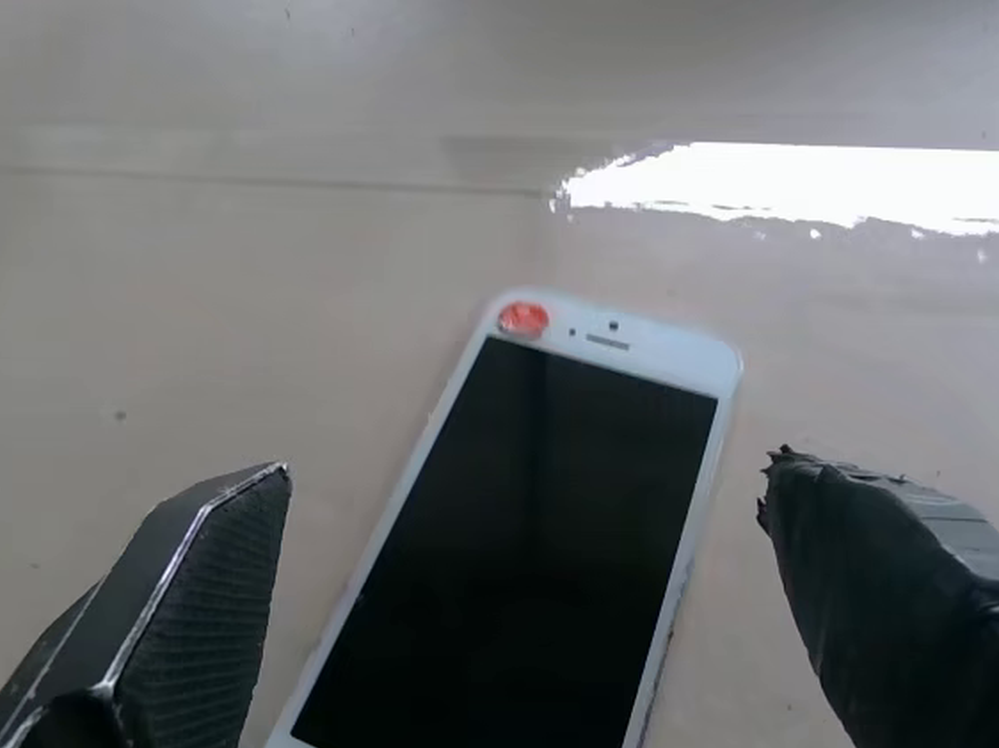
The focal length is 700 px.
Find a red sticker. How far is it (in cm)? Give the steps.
Pixel: (525, 318)
Edge pixels: (498, 319), (548, 319)
Apparent size = 548 - 498 = 50 px
True size ≈ 1.2 cm
Distance from the camera = focal length · true size / apparent size = 700 · 1.2 / 50 = 16.8 cm
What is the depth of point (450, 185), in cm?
19.5
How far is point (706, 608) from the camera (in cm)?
12.8
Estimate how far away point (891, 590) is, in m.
0.071
